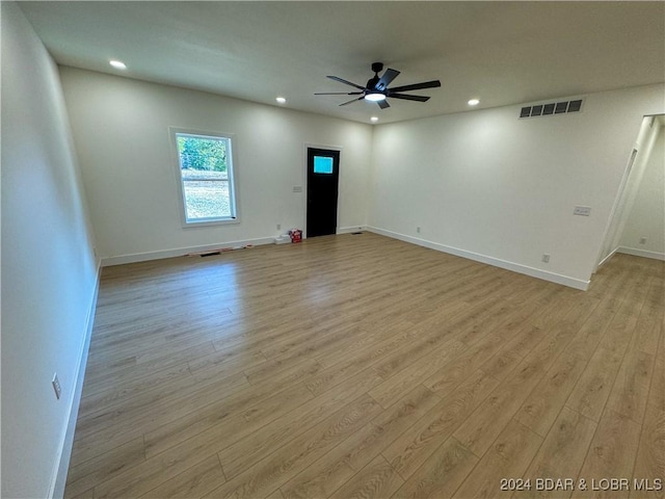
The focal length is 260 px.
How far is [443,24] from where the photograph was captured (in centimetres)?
213

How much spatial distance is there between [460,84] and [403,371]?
365cm

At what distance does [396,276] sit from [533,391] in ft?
7.45

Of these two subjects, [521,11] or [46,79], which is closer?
[521,11]

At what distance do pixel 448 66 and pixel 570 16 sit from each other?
3.69ft

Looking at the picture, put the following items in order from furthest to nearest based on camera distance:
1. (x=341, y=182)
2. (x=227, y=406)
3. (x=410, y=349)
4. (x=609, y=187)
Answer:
1. (x=341, y=182)
2. (x=609, y=187)
3. (x=410, y=349)
4. (x=227, y=406)

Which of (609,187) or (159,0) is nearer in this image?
(159,0)

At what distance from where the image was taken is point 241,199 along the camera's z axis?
16.4ft

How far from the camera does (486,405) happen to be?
6.03 ft

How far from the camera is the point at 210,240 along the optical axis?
4.86m

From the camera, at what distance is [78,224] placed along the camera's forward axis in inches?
111

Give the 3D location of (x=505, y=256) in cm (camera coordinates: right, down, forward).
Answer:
(311, 12, 461)

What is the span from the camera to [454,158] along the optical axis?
16.6 ft

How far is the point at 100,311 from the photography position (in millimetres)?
2809

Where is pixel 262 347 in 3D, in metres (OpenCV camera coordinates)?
(-0.64, 0.89, 2.33)

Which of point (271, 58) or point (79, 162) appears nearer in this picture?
point (271, 58)

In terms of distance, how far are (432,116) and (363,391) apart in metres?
5.40

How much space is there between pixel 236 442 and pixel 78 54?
4327 mm

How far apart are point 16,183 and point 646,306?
6.28 meters

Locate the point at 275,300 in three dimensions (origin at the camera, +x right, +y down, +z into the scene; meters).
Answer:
(-0.70, 0.64, 3.17)

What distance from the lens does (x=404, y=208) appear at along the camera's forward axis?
616 cm

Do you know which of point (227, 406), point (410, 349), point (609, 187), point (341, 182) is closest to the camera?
point (227, 406)

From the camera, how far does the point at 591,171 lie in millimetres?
3586
